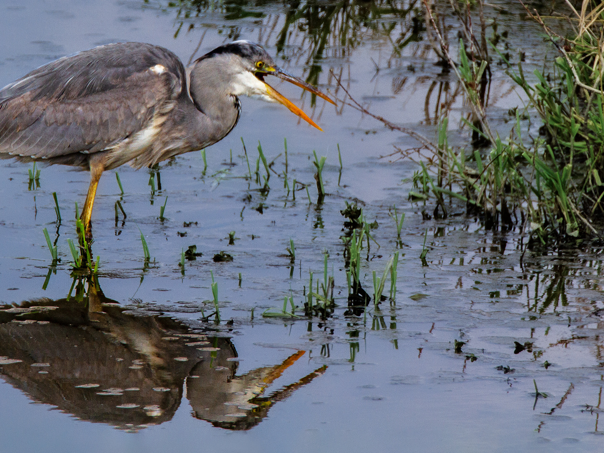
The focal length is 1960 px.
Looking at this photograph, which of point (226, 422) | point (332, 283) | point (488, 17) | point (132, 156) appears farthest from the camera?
point (488, 17)

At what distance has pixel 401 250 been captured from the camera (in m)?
11.8

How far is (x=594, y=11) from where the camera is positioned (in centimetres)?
1260

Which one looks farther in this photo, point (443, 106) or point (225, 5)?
point (225, 5)

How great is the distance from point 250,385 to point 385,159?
696 centimetres

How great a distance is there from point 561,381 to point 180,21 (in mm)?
13740

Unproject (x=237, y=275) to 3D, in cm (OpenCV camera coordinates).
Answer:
(-36, 27, 1084)

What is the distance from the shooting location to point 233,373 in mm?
8550

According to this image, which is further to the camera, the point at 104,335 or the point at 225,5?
the point at 225,5

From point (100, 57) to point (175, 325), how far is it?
10.0 feet

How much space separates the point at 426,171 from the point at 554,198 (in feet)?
4.64

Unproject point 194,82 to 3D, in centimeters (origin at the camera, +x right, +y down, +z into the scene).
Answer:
(-68, -91, 1232)

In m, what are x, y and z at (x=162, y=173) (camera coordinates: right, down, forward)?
(-1.05, -0.40, 14.69)

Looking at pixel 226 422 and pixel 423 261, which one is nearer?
pixel 226 422

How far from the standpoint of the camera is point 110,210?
13.1 meters

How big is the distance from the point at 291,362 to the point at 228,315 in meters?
1.02

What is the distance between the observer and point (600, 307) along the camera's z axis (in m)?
10.1

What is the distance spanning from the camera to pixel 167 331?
9.32m

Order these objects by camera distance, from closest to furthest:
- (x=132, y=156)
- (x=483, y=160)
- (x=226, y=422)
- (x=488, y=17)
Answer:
(x=226, y=422)
(x=132, y=156)
(x=483, y=160)
(x=488, y=17)

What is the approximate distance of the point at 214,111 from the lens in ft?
40.4

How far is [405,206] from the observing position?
1345cm

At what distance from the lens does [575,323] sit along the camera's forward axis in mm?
9699

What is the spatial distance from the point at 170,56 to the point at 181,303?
2.74 m
